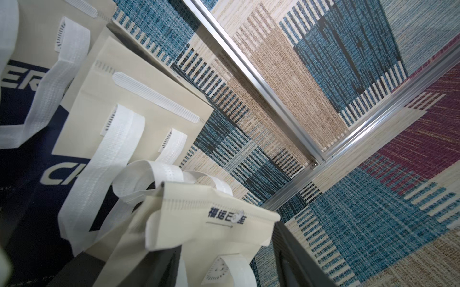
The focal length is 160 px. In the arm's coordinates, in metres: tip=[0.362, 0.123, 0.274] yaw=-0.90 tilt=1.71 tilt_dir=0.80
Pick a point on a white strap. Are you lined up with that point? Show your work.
White strap: at (74, 34)
Where the gripper would land, going straight down: (228, 234)
Error right in the image: about -0.202 m
Error up in the image: about 0.106 m
Image right, in the arm's axes = (cos(yaw), sin(yaw)) = (cos(-0.90), sin(-0.90)) = (0.622, -0.783)
Image up, in the arm's axes = (-sin(yaw), cos(yaw)) = (0.783, 0.622)
Move = error right * image right + error up * image up = -0.202 * (0.622, -0.783) + 0.106 * (0.783, 0.622) = (-0.043, 0.224) m
Target = tip + move = (0.362, 0.123) + (-0.043, 0.224) = (0.319, 0.347) m
Length of the move = sqrt((-0.043)^2 + 0.224^2) = 0.228 m
Lined up (within 0.02 m)? 0.228 >= 0.02, so no
